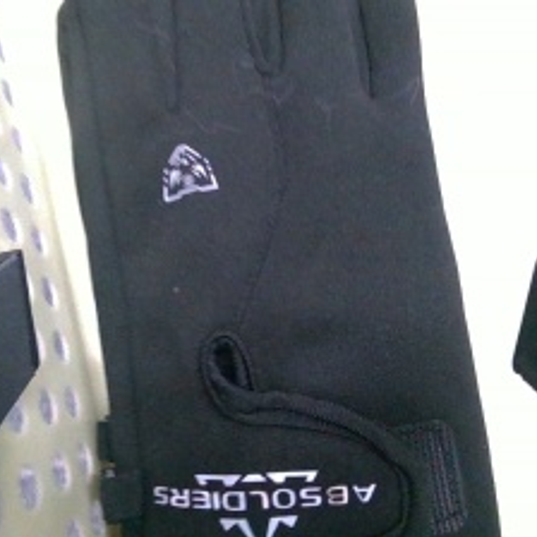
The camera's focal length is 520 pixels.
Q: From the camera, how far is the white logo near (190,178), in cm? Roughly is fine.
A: around 13 cm
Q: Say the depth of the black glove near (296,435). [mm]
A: around 112 mm
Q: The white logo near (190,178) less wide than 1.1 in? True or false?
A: true
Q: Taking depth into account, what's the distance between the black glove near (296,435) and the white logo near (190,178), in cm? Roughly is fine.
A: around 7 cm
